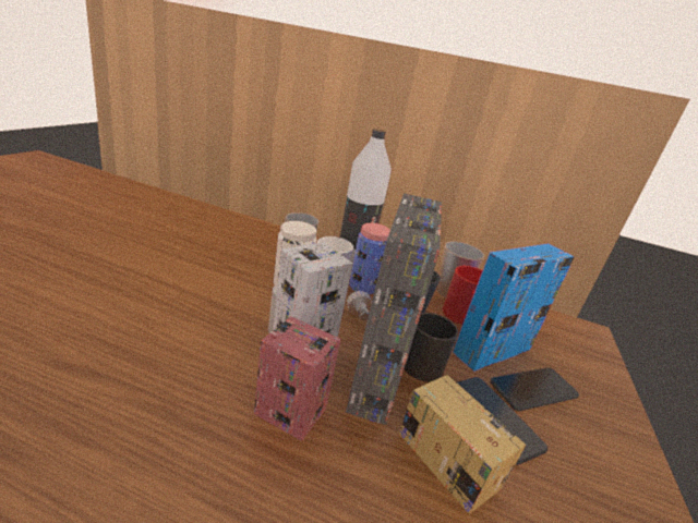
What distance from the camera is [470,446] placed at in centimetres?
45.8

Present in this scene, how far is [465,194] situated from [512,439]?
0.800m

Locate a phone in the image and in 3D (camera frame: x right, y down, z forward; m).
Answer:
(533, 388), at (0.310, 0.213, 0.682)

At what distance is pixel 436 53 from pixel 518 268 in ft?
2.273

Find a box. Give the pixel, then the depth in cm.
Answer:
[295,376], 48.5 cm

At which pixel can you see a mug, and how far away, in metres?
[429,349], 0.633 metres

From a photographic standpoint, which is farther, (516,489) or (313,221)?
(313,221)

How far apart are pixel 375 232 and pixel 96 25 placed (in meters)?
1.253

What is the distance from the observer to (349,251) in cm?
86.9

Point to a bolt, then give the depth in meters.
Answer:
(359, 304), 0.772 meters

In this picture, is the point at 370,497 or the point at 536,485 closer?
the point at 370,497

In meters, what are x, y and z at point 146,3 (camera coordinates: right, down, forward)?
(-0.622, -0.793, 1.251)

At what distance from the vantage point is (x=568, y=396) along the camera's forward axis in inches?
26.77

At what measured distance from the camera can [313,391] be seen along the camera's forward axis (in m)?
0.493

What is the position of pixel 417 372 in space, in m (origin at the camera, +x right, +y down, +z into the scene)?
(0.110, 0.179, 0.658)

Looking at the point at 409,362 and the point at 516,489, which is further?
the point at 409,362

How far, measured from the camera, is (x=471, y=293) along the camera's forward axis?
2.622 feet

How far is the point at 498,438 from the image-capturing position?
475mm

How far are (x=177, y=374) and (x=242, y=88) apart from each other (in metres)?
0.968

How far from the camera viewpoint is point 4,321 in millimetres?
616

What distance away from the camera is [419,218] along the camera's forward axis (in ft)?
1.741
